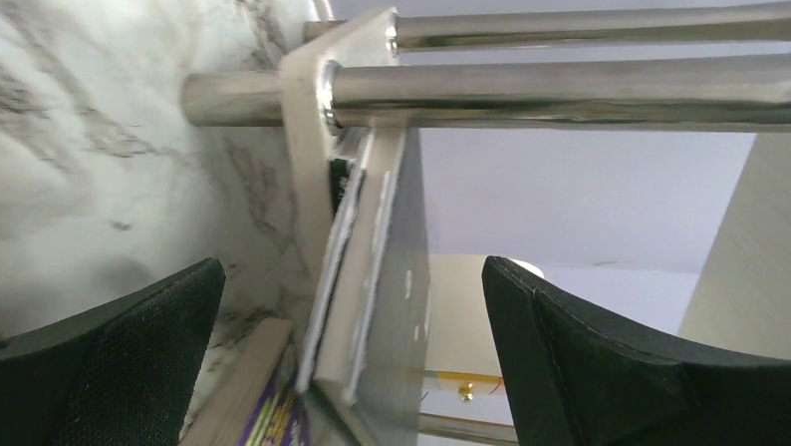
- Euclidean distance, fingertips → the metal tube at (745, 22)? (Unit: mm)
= 294
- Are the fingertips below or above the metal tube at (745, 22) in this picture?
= below
